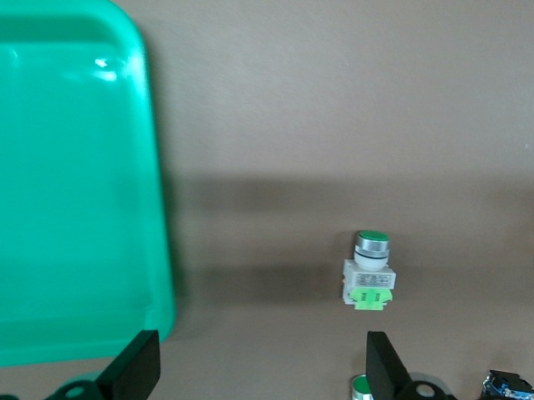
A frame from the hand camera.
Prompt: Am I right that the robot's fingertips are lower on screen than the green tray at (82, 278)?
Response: Yes.

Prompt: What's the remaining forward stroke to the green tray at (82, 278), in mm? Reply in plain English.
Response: The approach depth from the fingertips to the green tray is about 128 millimetres.

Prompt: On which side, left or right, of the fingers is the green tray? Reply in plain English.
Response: In this image, the green tray sits on the gripper's left.

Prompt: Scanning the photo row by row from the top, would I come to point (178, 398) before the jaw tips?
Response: No.

